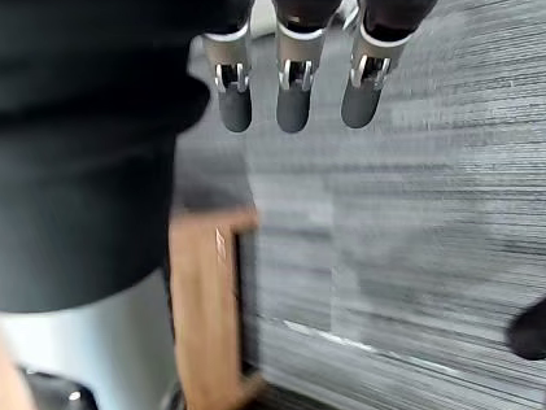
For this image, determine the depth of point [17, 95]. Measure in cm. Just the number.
4.7
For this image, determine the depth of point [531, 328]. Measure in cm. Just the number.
52.9
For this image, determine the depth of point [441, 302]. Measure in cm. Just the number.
63.6
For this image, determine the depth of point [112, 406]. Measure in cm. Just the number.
7.1
